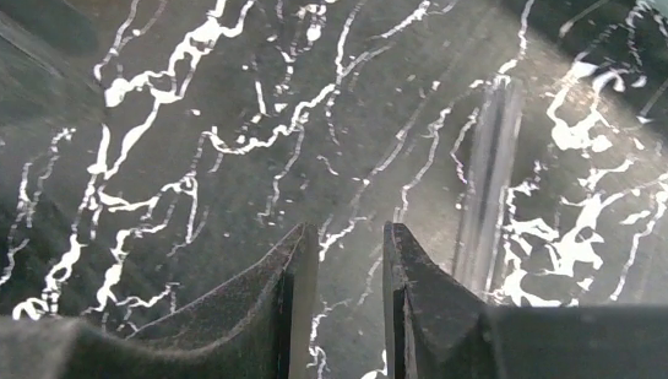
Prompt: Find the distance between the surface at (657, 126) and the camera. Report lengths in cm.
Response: 21.7 cm.

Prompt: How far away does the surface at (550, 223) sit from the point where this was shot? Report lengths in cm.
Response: 23.8 cm.

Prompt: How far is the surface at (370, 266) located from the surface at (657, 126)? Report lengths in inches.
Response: 5.8 in.

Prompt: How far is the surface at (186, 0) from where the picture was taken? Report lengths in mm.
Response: 297 mm.

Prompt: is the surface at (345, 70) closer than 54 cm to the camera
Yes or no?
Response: Yes.

